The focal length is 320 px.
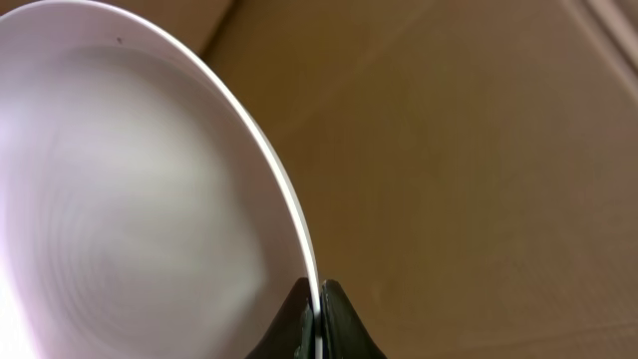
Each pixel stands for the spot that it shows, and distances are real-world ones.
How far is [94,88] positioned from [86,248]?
0.060 meters

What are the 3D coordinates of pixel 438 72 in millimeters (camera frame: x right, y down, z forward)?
(131, -113, 345)

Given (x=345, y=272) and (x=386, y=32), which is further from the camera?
(x=345, y=272)

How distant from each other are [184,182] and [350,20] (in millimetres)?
336

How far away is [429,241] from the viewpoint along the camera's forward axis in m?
0.395

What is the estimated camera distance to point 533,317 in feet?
1.165

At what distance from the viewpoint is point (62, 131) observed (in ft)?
0.383

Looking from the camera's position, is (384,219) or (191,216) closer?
(191,216)

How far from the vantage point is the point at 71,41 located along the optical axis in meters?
0.110

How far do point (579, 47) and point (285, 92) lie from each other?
0.318 m

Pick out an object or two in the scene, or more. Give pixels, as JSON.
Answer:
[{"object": "white plate", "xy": [131, 200]}]

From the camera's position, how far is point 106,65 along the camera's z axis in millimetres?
110

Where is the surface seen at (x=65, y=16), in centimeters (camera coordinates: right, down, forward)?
(-8.4, -5.4, 10.7)

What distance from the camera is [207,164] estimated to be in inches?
4.31

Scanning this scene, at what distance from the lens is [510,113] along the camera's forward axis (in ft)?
1.050

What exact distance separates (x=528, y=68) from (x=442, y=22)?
0.095 metres

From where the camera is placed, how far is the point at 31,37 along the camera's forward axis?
0.371 feet
